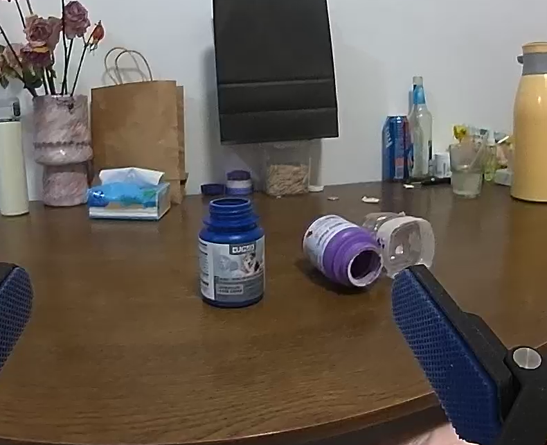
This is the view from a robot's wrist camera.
Distance of the cup at (x=403, y=246) from the lens?
Answer: 44.8 centimetres
Compared with the flower vase at (x=63, y=152), is the blue bottle at (x=231, y=254) farther from the camera? (Y/N)
Answer: N
Which is the more faraway one, the tissue box at (x=129, y=195) or the purple bottle at (x=340, y=251)?
Answer: The tissue box
how far between the flower vase at (x=63, y=152) and pixel (x=235, y=182)
Answer: 38.2 centimetres
Is pixel (x=235, y=182) further away from the camera than pixel (x=390, y=338)? (Y/N)
Answer: Y
closer one? pixel (x=134, y=344) / pixel (x=3, y=243)
Answer: Pixel (x=134, y=344)
